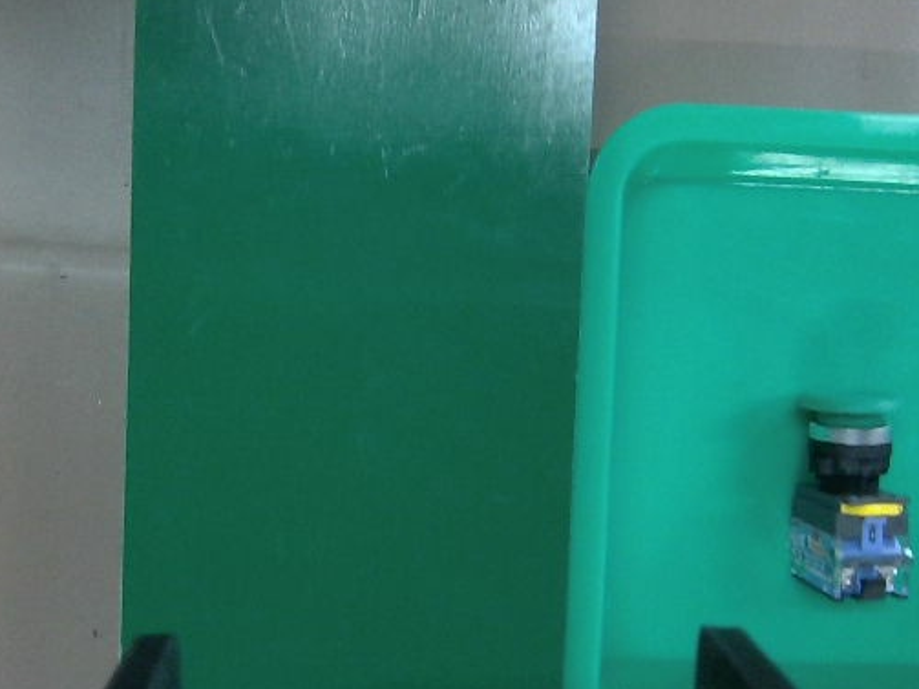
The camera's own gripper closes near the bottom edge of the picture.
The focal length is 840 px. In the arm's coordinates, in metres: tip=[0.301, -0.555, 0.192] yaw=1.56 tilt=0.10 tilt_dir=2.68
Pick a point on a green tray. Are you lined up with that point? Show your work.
Green tray: at (697, 454)
Where the gripper would land: (393, 522)
Offset right in the image ≈ 0.132 m
Offset up in the image ≈ 0.011 m
Image right, in the arm's axes = (cos(yaw), sin(yaw)) = (cos(1.56), sin(1.56)) = (0.011, 1.000)
Image up, in the arm's axes = (-sin(yaw), cos(yaw)) = (-1.000, 0.011)
Move = offset right × image right + offset up × image up = 0.132 × (0.011, 1.000) + 0.011 × (-1.000, 0.011) = (-0.010, 0.132) m
New position = tip + move = (0.301, -0.555) + (-0.010, 0.132) = (0.291, -0.423) m
Distance to move = √((-0.010)² + 0.132²) = 0.132 m
Lined up (within 0.02 m)? 0.132 ≥ 0.02, so no
